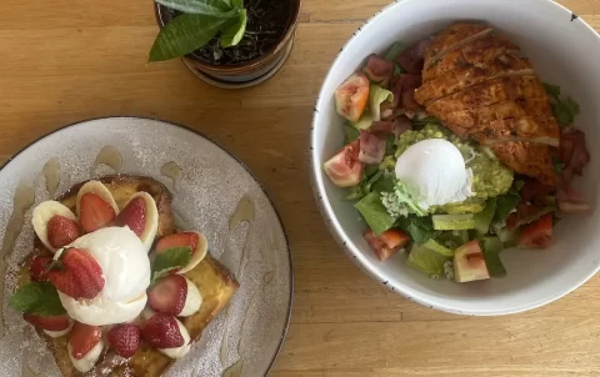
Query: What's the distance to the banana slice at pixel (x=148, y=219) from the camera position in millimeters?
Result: 886 millimeters.
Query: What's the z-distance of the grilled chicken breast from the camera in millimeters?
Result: 868 millimeters.
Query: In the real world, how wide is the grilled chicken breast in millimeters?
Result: 82 millimeters.
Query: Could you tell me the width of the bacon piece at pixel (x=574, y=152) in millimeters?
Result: 24 millimeters.
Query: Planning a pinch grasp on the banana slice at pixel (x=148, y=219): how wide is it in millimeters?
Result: 33 millimeters.
